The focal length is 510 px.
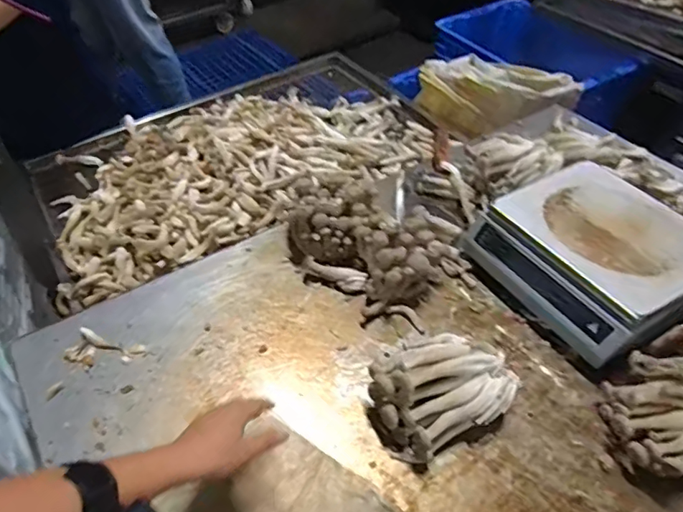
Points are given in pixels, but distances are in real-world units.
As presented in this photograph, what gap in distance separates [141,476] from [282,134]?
2.945 feet

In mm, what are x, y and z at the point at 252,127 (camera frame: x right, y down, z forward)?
(-218, -300, 1194)

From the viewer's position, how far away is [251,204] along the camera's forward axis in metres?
1.03

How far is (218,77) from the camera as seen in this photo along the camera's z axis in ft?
8.41

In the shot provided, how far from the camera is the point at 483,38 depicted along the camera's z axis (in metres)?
2.12

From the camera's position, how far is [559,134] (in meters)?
1.09

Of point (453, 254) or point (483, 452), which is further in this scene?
point (453, 254)

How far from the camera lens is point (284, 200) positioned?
3.424 ft

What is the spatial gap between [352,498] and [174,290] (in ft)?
1.38

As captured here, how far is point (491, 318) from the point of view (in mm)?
808

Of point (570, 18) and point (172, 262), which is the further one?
point (570, 18)

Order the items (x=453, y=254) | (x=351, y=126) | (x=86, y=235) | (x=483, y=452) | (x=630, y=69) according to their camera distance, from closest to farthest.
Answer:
(x=483, y=452)
(x=453, y=254)
(x=86, y=235)
(x=351, y=126)
(x=630, y=69)

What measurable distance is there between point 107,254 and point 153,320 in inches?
11.18

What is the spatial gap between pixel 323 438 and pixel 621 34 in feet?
5.93

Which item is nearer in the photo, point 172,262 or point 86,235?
point 172,262

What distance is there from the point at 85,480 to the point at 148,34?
2.07 meters

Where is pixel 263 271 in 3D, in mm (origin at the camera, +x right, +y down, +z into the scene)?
(-134, 27, 834)

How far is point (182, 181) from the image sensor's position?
3.349 feet

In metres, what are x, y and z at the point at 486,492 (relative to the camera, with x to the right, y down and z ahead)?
(0.165, 0.282, 0.630)

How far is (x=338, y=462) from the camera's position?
0.63m

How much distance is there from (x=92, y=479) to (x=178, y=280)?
1.519 feet

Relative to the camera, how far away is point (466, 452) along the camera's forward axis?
2.162ft

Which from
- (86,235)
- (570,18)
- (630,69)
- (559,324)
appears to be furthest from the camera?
(570,18)
